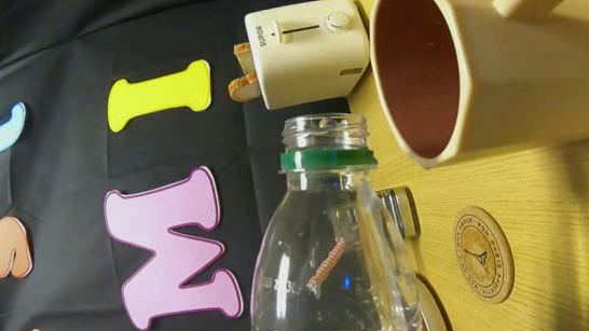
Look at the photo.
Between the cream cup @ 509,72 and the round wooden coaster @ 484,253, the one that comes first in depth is the cream cup.
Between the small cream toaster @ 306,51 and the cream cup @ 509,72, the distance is 372 millimeters.
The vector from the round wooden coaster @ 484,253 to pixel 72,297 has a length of 900 millimeters.
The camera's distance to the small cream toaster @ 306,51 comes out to 422 millimeters.
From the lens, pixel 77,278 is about 718 millimeters away.
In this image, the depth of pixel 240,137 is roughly 774 millimeters.
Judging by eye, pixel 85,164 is 793 millimeters from the camera.
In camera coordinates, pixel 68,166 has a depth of 798 millimeters.
